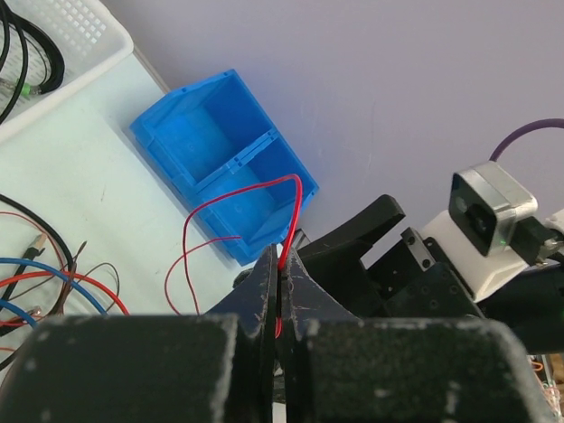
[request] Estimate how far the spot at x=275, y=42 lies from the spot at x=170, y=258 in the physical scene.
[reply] My estimate is 0.431 m.
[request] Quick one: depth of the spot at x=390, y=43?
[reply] That's 0.579 m.
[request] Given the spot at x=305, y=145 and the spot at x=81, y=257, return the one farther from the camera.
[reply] The spot at x=305, y=145, I'd say.
